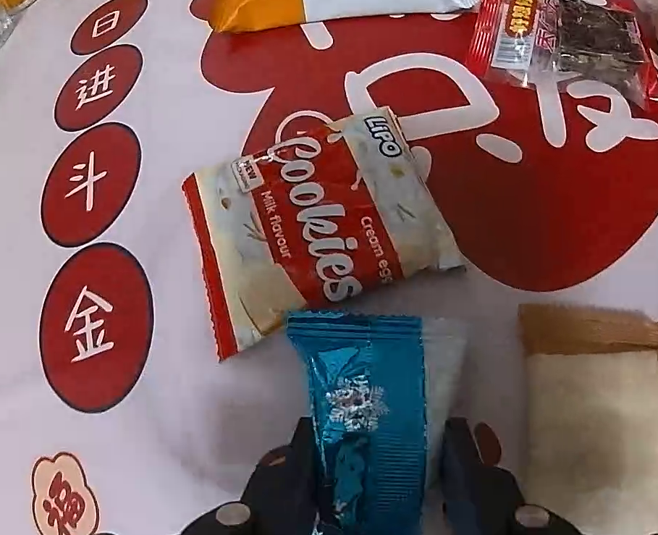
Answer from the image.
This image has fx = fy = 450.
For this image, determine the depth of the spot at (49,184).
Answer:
I'd say 0.178 m.
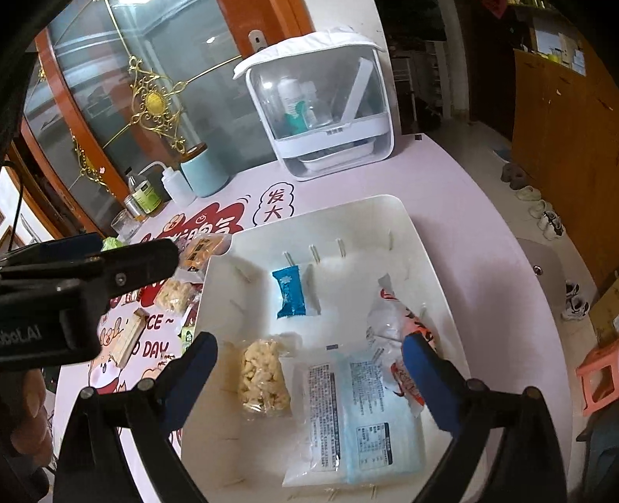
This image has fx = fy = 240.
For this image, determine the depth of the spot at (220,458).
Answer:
I'd say 0.163 m.
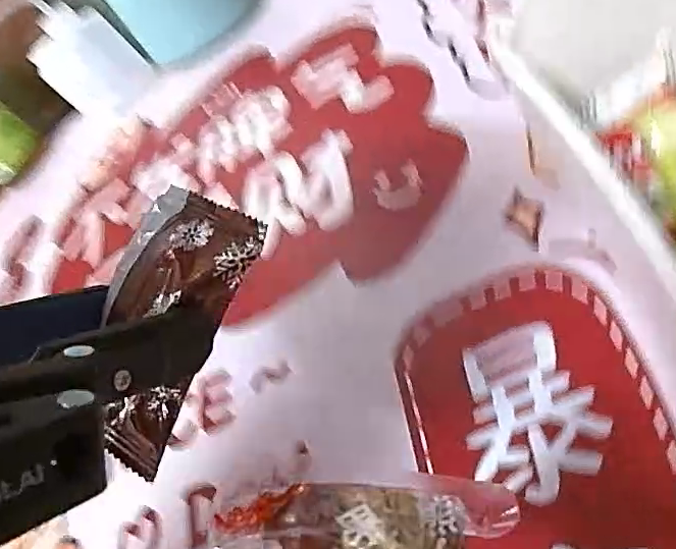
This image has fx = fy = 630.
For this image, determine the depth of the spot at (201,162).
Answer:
I'd say 0.437 m.
